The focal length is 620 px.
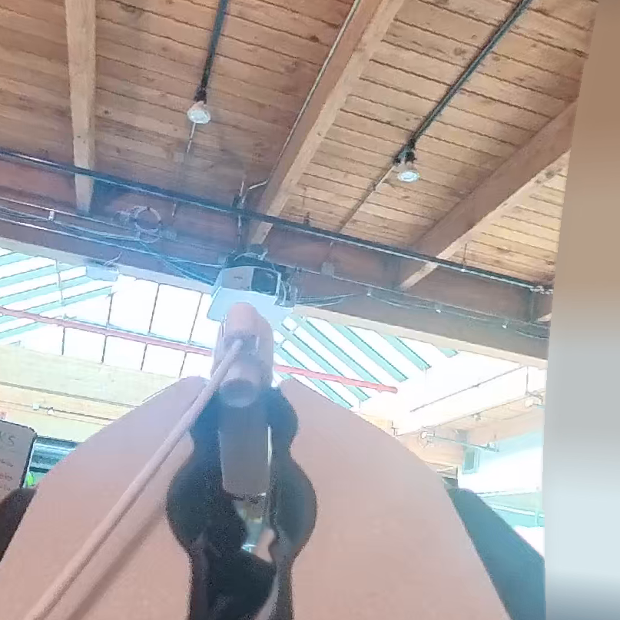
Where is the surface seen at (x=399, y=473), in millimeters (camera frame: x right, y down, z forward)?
(13, 27, 95)

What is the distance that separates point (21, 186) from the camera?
14.711 ft

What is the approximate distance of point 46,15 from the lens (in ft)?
10.938

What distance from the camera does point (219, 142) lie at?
13.524ft

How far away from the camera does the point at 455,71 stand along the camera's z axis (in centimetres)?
349.2

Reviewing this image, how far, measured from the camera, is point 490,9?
3.170 metres

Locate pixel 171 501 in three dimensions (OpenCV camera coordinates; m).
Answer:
(-0.021, 0.029, 0.087)

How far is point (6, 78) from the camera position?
147.91 inches

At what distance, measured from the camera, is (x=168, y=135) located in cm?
408.8

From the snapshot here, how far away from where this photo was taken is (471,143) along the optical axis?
3967 millimetres

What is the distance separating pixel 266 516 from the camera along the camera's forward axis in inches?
5.25
